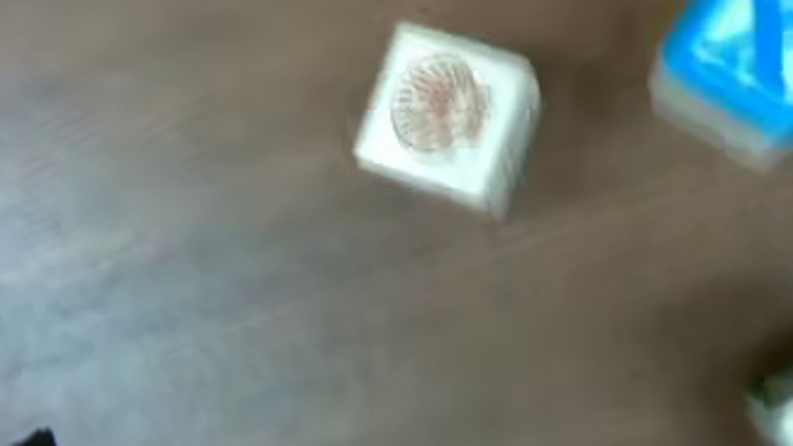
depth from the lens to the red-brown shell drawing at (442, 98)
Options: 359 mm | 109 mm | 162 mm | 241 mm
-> 162 mm
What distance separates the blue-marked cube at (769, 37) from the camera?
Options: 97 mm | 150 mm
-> 150 mm
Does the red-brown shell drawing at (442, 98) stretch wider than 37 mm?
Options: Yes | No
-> No
